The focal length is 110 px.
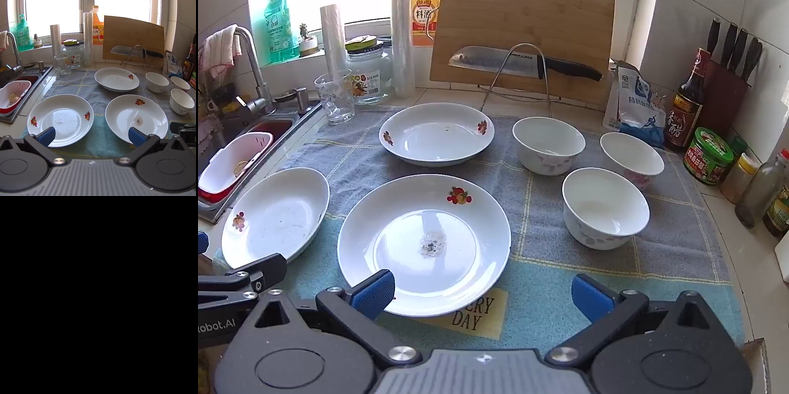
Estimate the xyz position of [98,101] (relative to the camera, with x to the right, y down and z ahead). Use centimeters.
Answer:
(0.2, 1.2, 36.5)

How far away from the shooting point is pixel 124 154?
22.9 centimetres

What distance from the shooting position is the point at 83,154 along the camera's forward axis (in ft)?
0.74

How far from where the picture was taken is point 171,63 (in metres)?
0.55

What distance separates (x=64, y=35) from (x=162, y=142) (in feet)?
2.60

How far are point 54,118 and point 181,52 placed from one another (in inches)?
32.52

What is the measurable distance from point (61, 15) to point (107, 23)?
0.37 metres

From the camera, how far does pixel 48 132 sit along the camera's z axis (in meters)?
0.12

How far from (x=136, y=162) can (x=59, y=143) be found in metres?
0.22

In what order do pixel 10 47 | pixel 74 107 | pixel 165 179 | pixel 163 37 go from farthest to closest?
pixel 10 47 → pixel 163 37 → pixel 74 107 → pixel 165 179

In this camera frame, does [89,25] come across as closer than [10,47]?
Yes

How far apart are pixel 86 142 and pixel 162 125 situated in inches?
8.29

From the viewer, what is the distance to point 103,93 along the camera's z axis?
401 mm

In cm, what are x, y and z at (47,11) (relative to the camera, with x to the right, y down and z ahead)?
(-34.9, -62.5, 56.0)

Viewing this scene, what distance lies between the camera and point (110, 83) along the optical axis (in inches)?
17.92

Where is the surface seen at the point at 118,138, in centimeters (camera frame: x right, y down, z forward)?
(5.1, 9.9, 26.3)

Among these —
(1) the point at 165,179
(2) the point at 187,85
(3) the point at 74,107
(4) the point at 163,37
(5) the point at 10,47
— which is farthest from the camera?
(5) the point at 10,47

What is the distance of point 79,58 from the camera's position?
0.55 meters

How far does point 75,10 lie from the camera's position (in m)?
0.58

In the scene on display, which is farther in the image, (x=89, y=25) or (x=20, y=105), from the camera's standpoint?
(x=89, y=25)

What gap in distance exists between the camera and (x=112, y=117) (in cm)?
29.8

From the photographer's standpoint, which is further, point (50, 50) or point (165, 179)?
point (50, 50)

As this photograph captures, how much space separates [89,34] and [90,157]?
531 mm
